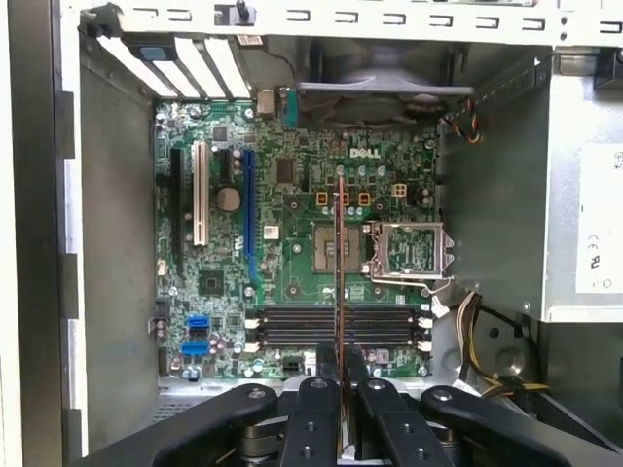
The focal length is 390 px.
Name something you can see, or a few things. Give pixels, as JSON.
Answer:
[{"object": "ram", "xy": [340, 264]}]

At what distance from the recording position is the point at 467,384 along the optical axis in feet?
1.148

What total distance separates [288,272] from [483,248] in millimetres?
160

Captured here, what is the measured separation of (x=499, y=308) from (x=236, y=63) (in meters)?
0.309

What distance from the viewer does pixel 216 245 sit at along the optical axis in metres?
0.337

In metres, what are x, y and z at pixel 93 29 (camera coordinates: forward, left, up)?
(0.199, 0.114, 0.109)

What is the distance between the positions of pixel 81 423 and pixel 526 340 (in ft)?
1.187

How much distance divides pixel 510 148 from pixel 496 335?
0.662 feet

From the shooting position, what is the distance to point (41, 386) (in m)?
0.182

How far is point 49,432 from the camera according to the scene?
0.602 ft

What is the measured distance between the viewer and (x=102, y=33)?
0.208 meters

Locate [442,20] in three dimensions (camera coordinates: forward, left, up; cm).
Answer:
(17.7, -6.0, 10.1)

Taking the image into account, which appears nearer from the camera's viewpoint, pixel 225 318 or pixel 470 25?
pixel 470 25

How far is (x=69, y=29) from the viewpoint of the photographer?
0.577ft

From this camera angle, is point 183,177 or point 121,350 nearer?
point 121,350

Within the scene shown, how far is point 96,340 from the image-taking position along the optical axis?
0.246 m

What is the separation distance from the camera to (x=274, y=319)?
338 millimetres
